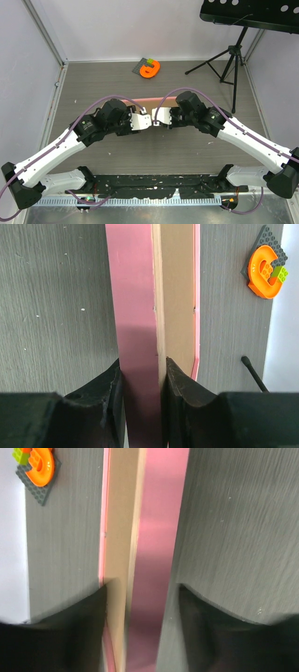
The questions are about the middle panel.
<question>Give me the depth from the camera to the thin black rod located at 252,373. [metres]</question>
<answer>about 0.503m</answer>
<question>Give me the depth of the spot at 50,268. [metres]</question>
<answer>about 0.277m</answer>
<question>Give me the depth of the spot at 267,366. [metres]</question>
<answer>about 0.608m</answer>
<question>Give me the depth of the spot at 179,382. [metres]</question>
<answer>about 0.093m</answer>
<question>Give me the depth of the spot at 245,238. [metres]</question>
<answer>about 0.453m</answer>
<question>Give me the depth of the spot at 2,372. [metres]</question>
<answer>about 0.273m</answer>
